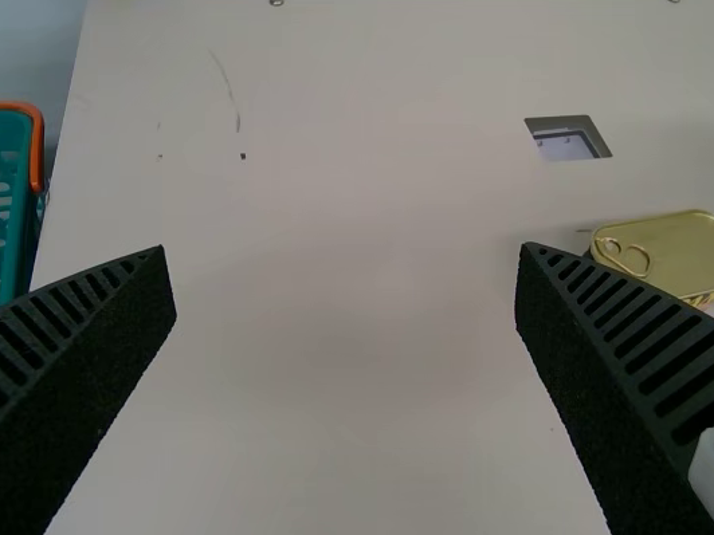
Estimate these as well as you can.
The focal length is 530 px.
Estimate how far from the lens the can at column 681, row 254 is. 30.2 cm
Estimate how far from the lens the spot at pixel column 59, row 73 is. 58.1 cm
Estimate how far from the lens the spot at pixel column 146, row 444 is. 27.5 cm
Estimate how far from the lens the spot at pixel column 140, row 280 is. 11.2 cm
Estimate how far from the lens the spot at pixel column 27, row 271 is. 36.2 cm
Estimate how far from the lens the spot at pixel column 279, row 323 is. 31.6 cm
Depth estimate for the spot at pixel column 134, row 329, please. 11.0 cm
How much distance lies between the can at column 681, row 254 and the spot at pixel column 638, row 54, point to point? 29.5 cm
